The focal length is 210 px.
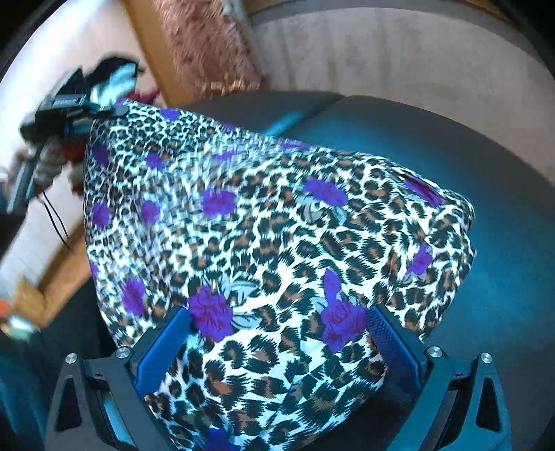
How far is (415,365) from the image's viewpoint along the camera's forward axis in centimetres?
5.6

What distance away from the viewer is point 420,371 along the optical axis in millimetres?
53
